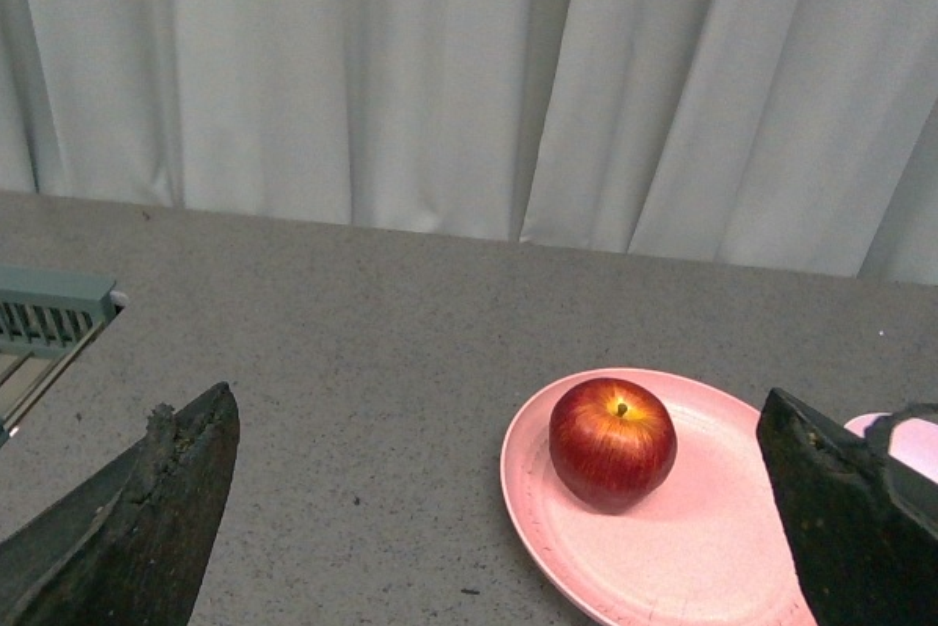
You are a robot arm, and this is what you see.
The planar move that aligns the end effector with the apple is 9.9 cm right and 19.9 cm down.
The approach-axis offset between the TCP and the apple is 20.8 cm.
